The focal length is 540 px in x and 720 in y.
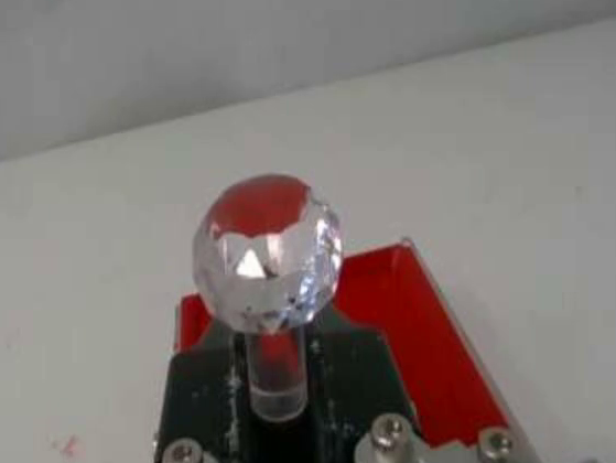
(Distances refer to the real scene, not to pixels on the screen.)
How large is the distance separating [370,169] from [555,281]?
104mm

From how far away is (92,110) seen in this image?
1.154 feet

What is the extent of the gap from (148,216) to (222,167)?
5.4 cm

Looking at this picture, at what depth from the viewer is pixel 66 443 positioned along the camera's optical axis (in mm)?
170

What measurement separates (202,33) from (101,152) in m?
0.088

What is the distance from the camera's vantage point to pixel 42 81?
0.337m

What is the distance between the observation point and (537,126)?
0.984 ft

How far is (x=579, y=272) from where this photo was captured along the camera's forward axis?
210 mm

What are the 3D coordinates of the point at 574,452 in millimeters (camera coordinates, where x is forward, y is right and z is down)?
(158, 74, 47)

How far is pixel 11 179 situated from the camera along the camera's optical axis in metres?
0.330

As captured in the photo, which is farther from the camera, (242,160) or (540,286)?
(242,160)

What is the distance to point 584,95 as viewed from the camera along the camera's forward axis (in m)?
0.320

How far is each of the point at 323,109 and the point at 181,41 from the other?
0.099 m

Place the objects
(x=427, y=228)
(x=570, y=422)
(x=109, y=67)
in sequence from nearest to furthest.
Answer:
(x=570, y=422)
(x=427, y=228)
(x=109, y=67)

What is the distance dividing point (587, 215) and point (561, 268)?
35 mm

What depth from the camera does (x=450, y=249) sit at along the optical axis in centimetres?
22.8

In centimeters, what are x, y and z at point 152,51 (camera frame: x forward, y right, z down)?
(34.5, -10.3, -8.9)

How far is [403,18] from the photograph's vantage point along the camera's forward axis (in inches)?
14.54

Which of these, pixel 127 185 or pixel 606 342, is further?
pixel 127 185

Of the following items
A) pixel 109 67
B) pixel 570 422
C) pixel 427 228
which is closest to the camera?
pixel 570 422

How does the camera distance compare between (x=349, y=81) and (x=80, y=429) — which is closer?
(x=80, y=429)

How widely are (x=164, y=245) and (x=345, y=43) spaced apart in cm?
17.9

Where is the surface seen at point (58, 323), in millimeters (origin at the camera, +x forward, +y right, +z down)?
(216, -106, 29)
